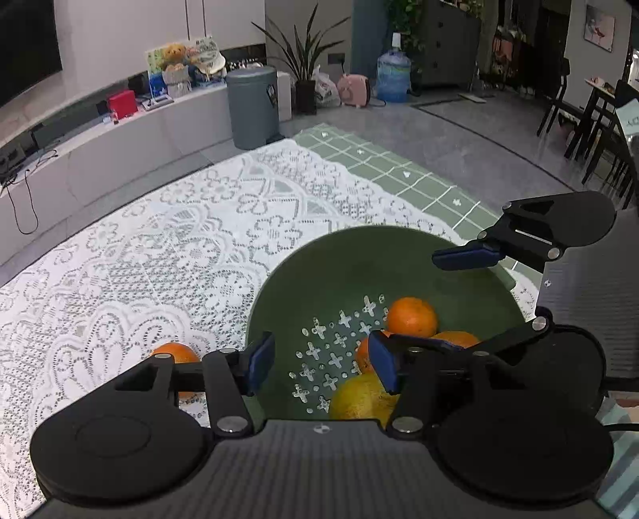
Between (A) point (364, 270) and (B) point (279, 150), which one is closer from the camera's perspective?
(A) point (364, 270)

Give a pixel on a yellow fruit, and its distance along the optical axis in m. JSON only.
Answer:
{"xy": [362, 397], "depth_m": 0.166}

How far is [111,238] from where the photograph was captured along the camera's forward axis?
354 millimetres

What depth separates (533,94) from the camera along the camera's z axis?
3.30 metres

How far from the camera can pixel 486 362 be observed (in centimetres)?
8.5

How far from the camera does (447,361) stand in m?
0.10

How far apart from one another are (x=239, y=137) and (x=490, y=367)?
155.7cm

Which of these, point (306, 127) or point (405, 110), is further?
point (405, 110)

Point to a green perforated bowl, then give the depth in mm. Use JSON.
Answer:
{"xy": [344, 264], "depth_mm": 250}

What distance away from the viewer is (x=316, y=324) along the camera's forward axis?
10.44 inches

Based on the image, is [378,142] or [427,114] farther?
[427,114]

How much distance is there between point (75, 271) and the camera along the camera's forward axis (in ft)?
1.02

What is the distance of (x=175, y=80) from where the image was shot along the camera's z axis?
1.18m

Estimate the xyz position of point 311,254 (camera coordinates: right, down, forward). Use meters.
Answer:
(-0.007, -0.010, 0.228)

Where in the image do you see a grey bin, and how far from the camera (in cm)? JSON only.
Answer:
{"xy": [252, 106], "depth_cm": 124.1}

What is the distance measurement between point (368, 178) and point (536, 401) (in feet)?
1.41

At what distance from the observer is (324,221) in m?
0.37

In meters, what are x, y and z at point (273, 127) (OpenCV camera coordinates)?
(-0.241, -0.707, 1.381)

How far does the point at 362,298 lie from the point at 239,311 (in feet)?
0.40

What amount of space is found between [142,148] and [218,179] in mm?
1102
